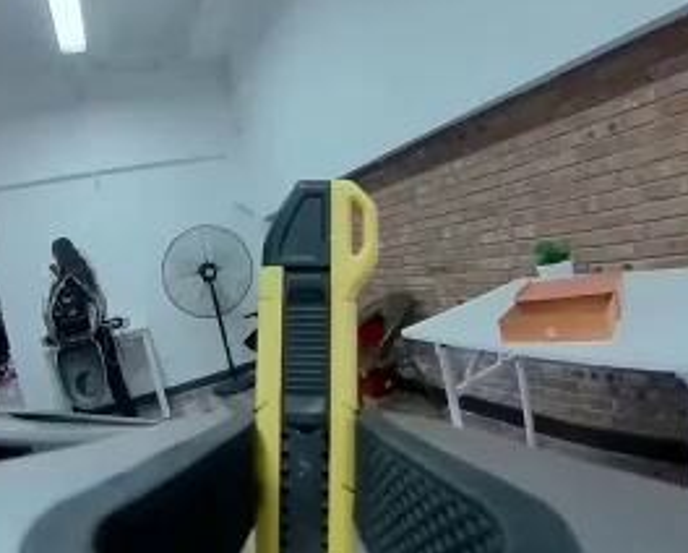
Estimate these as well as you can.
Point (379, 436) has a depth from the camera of 0.10 m.
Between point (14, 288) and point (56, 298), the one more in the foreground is point (56, 298).
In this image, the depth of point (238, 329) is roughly 3.54 m.
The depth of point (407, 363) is 2.48 m.
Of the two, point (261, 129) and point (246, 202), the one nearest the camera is point (261, 129).
